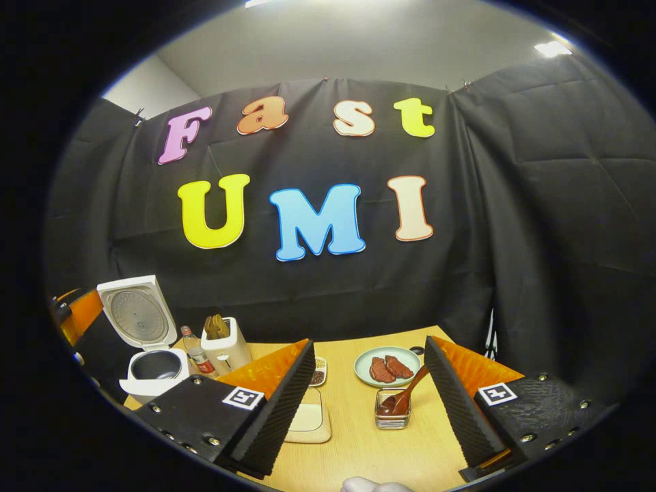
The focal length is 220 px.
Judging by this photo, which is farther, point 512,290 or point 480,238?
point 480,238

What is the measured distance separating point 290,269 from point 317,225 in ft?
0.70

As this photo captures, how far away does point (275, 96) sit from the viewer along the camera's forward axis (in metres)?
0.77

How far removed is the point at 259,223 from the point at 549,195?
106.1 cm

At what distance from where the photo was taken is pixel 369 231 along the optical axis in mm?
831

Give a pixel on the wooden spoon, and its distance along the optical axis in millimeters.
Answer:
[406,395], 309 millimeters

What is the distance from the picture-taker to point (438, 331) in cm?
69.1

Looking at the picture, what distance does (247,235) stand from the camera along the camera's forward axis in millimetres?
799

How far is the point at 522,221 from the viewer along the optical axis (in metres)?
0.59

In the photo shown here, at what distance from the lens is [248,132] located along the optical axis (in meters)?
0.77

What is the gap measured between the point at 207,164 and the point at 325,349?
0.94m

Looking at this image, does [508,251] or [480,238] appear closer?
[508,251]

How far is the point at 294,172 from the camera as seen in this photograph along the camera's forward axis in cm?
79.9

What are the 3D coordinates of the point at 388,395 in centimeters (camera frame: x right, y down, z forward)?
(12.7, 41.5, 40.5)

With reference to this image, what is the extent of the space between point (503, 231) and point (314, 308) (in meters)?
0.83

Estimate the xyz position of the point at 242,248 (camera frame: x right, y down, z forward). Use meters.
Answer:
(-0.331, 0.009, 0.801)

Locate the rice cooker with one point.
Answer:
(150, 365)

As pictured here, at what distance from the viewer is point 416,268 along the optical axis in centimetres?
84.7
